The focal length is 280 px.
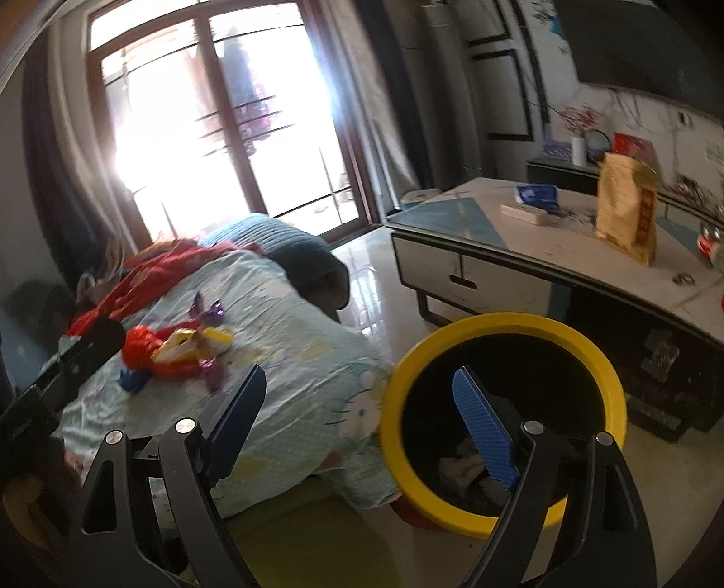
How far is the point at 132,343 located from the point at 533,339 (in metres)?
0.535

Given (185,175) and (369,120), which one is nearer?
(185,175)

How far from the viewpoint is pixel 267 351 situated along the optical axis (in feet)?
1.011

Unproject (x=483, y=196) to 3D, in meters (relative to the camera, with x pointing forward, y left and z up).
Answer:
(0.990, -0.499, 0.405)

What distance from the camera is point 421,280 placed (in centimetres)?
100.3

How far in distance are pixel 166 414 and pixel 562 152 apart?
7.697 feet

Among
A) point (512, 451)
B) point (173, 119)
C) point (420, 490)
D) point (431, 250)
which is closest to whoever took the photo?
point (512, 451)

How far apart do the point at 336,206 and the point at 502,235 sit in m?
1.622

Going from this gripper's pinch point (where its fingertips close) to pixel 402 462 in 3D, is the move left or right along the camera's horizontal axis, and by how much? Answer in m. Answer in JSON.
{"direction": "right", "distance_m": 0.038}

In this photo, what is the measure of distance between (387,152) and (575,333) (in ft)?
6.196

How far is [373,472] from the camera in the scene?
10.09 inches

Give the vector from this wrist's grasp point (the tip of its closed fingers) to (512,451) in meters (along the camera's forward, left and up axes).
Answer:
(-0.067, -0.043, -0.008)

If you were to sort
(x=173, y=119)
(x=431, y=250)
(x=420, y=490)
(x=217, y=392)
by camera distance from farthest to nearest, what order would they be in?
(x=173, y=119)
(x=431, y=250)
(x=217, y=392)
(x=420, y=490)

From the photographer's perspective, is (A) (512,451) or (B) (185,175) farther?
(B) (185,175)

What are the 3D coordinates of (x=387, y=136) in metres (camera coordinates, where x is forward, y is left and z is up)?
(1.706, -0.191, 1.128)

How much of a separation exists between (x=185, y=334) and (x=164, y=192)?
1.619 m

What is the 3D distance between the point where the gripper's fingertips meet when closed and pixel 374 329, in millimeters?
1087

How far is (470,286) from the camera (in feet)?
2.665

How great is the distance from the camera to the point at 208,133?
1.379 m

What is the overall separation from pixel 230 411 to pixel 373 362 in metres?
0.217

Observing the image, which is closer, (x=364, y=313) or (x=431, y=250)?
(x=431, y=250)

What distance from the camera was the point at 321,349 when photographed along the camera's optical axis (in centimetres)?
29.1

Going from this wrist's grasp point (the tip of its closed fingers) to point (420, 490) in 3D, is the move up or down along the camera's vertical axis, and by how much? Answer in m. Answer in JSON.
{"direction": "down", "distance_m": 0.127}

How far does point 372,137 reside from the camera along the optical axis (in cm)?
177.9

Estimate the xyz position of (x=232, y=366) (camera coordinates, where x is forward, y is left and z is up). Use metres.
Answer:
(0.298, 0.151, -0.081)

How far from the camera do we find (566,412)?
271 millimetres

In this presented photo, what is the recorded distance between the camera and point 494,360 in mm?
344
